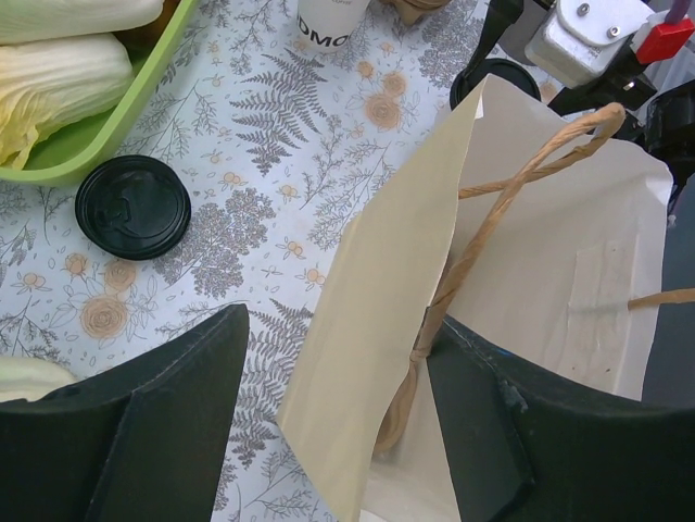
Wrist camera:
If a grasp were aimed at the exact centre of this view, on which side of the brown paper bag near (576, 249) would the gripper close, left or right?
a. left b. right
a. left
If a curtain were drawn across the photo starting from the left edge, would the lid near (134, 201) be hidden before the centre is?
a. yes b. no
a. yes
